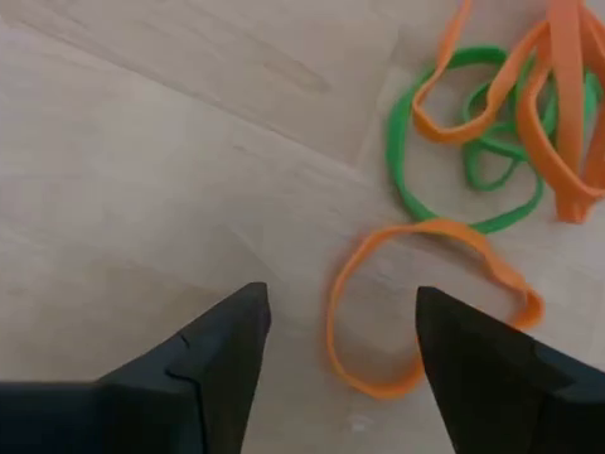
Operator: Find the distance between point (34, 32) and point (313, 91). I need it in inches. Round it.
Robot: 3in or so.
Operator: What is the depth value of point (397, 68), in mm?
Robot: 118mm or so.
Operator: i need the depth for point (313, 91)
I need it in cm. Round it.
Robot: It's 11cm away.
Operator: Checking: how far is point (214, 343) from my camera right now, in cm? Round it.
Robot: The camera is 7cm from point (214, 343).
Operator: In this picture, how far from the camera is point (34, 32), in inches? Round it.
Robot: Its depth is about 4in.
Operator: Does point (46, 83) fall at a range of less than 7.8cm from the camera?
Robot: no
